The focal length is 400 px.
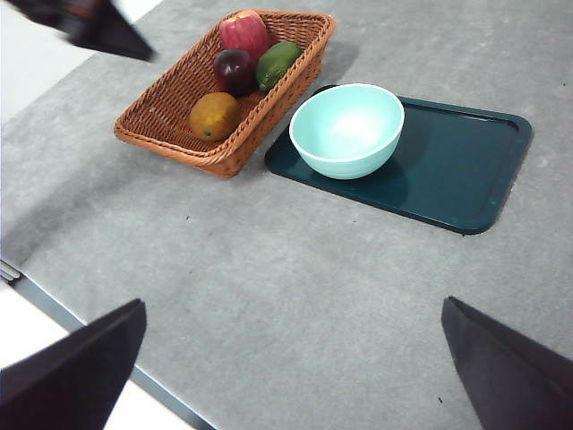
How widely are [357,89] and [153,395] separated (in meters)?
0.368

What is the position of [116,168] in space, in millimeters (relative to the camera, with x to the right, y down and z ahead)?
(-244, -63, 561)

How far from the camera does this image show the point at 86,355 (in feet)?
0.305

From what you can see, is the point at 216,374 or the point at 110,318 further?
the point at 216,374

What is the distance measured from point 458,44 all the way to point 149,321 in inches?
20.32

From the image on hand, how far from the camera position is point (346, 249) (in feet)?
1.301

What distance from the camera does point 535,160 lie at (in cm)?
40.7

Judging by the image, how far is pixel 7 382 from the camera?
7.7 centimetres

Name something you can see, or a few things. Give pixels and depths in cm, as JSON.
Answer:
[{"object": "mint-green bowl", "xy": [348, 128], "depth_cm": 47.2}, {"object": "basket", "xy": [171, 107], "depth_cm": 56.3}, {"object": "green fruit", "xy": [276, 61], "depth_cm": 52.3}, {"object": "red apple", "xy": [243, 30], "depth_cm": 56.3}, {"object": "dark plate", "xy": [466, 171], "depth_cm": 41.4}, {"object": "dark purple fruit", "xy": [235, 67], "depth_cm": 53.1}]

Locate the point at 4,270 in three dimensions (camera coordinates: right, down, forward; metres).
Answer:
(-0.350, 0.069, 0.491)

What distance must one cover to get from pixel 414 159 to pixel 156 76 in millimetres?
473

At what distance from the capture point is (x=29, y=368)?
82mm

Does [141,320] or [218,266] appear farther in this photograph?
[218,266]

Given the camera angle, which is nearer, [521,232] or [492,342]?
[492,342]

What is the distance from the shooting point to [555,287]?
0.329 m

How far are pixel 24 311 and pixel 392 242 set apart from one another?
0.403m

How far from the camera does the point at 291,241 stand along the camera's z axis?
1.370ft

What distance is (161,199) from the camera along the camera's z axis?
1.650ft
